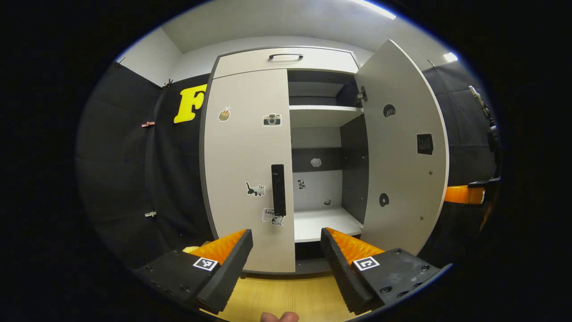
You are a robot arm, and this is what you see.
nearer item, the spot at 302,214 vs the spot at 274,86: the spot at 274,86
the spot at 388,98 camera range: 24.4cm
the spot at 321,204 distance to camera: 68.0cm
